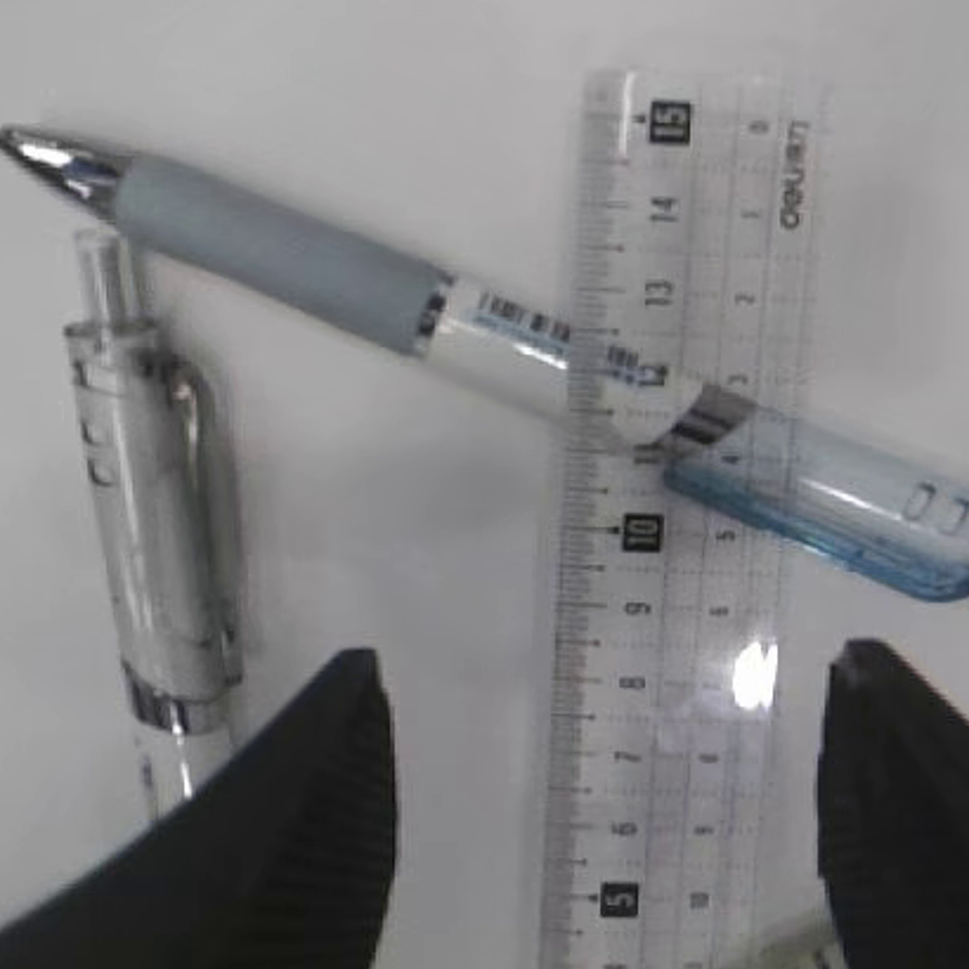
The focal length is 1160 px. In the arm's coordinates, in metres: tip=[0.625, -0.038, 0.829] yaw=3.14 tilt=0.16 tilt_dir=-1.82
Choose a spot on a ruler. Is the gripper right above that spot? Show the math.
Ruler: pixel (681, 551)
Where the gripper would land: (585, 552)
Offset right in the image: about 0.012 m
Offset up in the image: about 0.000 m
Image right, in the arm's axes = (cos(yaw), sin(yaw)) = (cos(3.14), sin(3.14)) = (-1.000, 0.002)
Image up, in the arm's axes = (-sin(yaw), cos(yaw)) = (-0.002, -1.000)
Move = offset right * image right + offset up * image up = 0.012 * (-1.000, 0.002) + 0.000 * (-0.002, -1.000) = (-0.012, 0.000) m
New position = tip + move = (0.625, -0.038) + (-0.012, 0.000) = (0.613, -0.038) m
Distance to move = sqrt((-0.012)^2 + 0.000^2) = 0.012 m
Lined up (within 0.02 m)? 0.012 < 0.02, so yes
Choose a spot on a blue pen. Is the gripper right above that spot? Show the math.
Blue pen: pixel (561, 360)
Where the gripper would land: (585, 552)
Offset right in the image: about -0.003 m
Offset up in the image: about 0.027 m
Image right, in the arm's axes = (cos(yaw), sin(yaw)) = (cos(3.14), sin(3.14)) = (-1.000, 0.002)
Image up, in the arm's axes = (-sin(yaw), cos(yaw)) = (-0.002, -1.000)
Move = offset right * image right + offset up * image up = -0.003 * (-1.000, 0.002) + 0.027 * (-0.002, -1.000) = (0.003, -0.027) m
New position = tip + move = (0.625, -0.038) + (0.003, -0.027) = (0.628, -0.065) m
Distance to move = sqrt(0.003^2 + (-0.027)^2) = 0.027 m
Lined up (within 0.02 m)? 0.027 >= 0.02, so no
